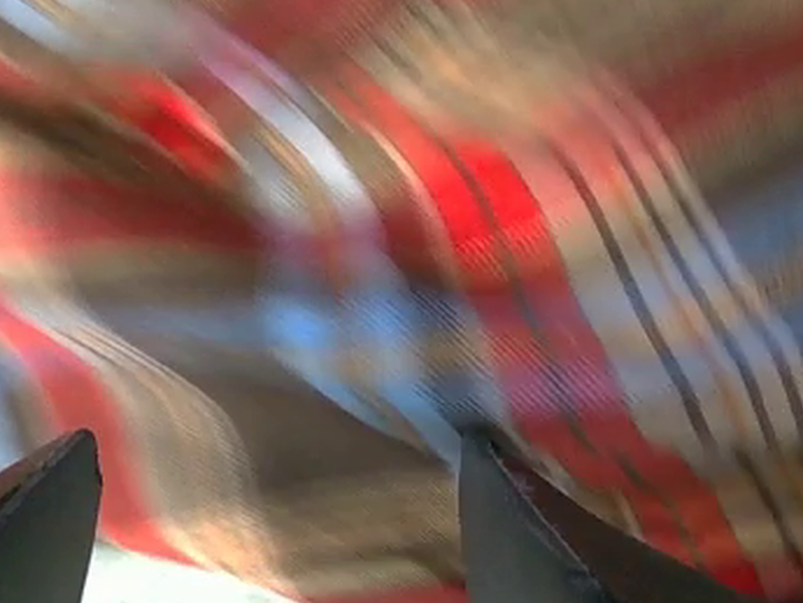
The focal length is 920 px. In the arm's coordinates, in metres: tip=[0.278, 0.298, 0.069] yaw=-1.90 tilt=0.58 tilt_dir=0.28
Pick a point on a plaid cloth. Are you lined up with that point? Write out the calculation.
Plaid cloth: pixel (271, 138)
Where the gripper would land: (340, 377)
Error right in the image ≈ -0.017 m
Error up in the image ≈ 0.044 m
Image right, in the arm's axes = (cos(yaw), sin(yaw)) = (cos(-1.90), sin(-1.90)) = (-0.323, -0.946)
Image up, in the arm's axes = (-sin(yaw), cos(yaw)) = (0.946, -0.323)
Move = error right × image right + error up × image up = -0.017 × (-0.323, -0.946) + 0.044 × (0.946, -0.323) = (0.047, 0.002) m
Target = tip + move = (0.278, 0.298) + (0.047, 0.002) = (0.325, 0.300) m
Length of the move = √(0.047² + 0.002²) = 0.047 m
Lined up (within 0.02 m)? 0.047 ≥ 0.02, so no
